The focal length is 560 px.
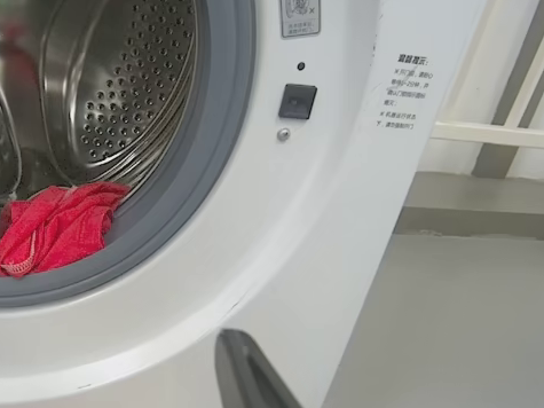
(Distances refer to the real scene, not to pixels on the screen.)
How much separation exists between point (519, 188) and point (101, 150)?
4.777ft

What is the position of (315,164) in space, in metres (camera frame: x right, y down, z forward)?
(0.029, -0.026, 0.424)

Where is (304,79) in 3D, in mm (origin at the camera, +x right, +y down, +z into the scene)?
(19, -79, 397)

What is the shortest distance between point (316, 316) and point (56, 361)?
0.698 feet

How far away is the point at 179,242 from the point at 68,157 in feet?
1.174

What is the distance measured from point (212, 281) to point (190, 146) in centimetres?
10.9

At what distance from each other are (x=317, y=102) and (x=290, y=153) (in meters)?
0.037

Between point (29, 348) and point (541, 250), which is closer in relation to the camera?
point (29, 348)

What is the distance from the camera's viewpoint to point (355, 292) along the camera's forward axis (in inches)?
18.47

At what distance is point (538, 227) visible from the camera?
167.7 centimetres

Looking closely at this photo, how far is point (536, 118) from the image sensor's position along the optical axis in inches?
73.33

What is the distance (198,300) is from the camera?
437 millimetres

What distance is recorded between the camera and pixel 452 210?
5.168 ft

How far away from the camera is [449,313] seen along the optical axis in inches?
47.08

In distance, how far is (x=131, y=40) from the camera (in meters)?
0.682

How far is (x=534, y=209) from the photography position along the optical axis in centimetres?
169.6

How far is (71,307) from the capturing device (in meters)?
0.401

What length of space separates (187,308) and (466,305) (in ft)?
3.048

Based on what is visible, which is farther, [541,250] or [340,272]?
[541,250]

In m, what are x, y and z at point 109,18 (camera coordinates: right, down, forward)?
(-0.187, -0.216, 0.662)
